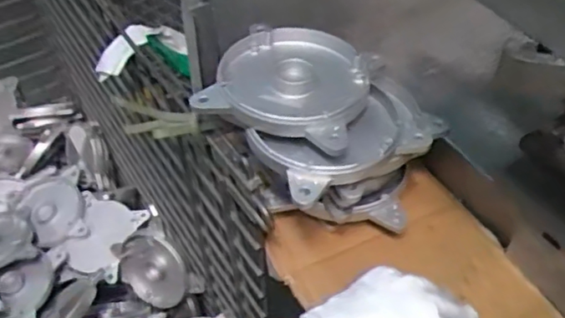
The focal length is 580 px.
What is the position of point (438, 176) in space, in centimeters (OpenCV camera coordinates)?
(17.0, 1.9, 63.3)

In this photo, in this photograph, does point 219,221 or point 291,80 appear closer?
point 291,80

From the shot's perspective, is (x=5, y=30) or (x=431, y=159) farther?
(x=5, y=30)

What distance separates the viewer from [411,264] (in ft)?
1.832

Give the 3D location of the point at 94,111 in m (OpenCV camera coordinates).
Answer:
(-0.449, -0.112, 1.383)

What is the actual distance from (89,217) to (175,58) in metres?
0.463

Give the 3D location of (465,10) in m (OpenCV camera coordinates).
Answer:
(0.233, -0.189, 0.742)

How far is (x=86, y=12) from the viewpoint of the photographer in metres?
1.220

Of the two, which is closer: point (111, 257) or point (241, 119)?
point (241, 119)

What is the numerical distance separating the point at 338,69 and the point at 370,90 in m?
0.039

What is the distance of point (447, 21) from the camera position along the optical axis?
0.758 metres

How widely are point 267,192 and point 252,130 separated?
0.095 m

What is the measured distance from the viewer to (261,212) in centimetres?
52.4

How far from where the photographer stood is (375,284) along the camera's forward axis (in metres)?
0.503

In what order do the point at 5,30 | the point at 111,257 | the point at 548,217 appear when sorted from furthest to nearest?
1. the point at 5,30
2. the point at 111,257
3. the point at 548,217

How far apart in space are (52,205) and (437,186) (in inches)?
28.35

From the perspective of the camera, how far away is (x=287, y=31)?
582mm

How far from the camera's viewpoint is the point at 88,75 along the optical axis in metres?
1.337

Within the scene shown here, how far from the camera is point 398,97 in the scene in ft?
1.973

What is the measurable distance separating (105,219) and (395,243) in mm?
650

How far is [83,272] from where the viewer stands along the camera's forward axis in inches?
39.62

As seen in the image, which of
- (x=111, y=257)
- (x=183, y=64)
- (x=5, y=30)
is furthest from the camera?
(x=5, y=30)

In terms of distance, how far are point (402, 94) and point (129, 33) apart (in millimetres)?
319
